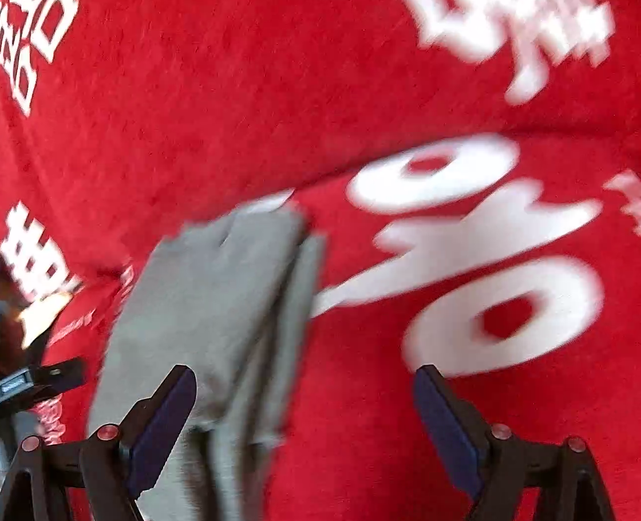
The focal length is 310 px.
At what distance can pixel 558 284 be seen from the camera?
14.1cm

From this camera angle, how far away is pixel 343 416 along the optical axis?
0.528 ft

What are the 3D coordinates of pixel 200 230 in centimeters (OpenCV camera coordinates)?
(-13.8, -3.7, 33.4)

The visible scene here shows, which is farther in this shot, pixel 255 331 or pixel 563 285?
pixel 255 331

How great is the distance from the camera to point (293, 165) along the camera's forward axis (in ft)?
0.895

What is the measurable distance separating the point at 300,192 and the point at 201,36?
169 millimetres

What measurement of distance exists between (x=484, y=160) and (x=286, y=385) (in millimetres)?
226

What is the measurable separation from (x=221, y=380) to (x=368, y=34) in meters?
0.259

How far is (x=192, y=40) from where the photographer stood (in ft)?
0.583

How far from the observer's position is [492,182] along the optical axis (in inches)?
7.96

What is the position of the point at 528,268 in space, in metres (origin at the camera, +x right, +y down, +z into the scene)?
(0.128, 0.002, 0.156)

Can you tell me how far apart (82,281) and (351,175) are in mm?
577

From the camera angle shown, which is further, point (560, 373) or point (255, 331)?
point (255, 331)

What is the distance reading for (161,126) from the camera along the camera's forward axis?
0.773 feet

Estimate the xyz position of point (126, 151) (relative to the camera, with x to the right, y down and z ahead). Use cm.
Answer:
(-19.8, -11.9, 25.7)

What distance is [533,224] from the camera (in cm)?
17.0

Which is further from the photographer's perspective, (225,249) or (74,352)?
(74,352)

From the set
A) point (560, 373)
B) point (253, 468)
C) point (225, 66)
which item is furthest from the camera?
point (225, 66)

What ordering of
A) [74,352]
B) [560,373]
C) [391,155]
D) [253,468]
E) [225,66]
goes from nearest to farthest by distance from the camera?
1. [560,373]
2. [253,468]
3. [225,66]
4. [391,155]
5. [74,352]

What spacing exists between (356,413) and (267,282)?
0.114m

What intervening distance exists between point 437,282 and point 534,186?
0.113 m

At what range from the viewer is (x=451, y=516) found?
0.332 ft

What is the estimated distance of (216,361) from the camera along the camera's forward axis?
19.5 centimetres
